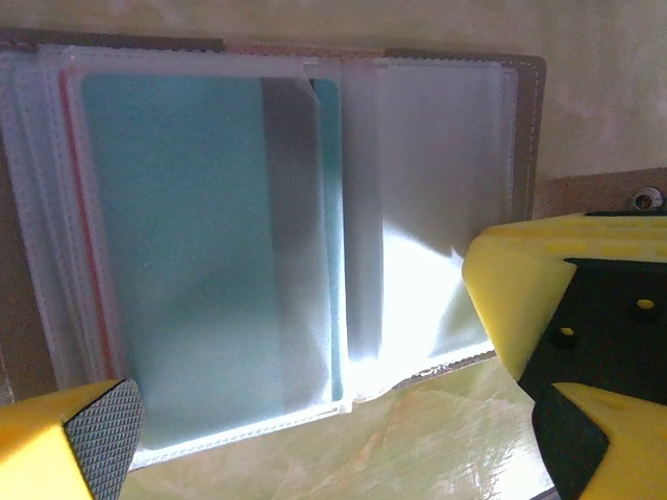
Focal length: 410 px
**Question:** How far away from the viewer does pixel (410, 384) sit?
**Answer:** 14.0 cm

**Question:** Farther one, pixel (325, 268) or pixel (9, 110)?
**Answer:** pixel (325, 268)

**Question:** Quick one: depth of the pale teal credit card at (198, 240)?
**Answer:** 9.3 cm

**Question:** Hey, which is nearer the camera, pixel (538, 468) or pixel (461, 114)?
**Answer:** pixel (461, 114)

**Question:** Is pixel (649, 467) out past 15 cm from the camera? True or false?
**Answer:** false

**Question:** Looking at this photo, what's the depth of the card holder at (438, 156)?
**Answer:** 12.1 cm

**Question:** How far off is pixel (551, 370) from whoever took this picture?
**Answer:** 10.2 cm

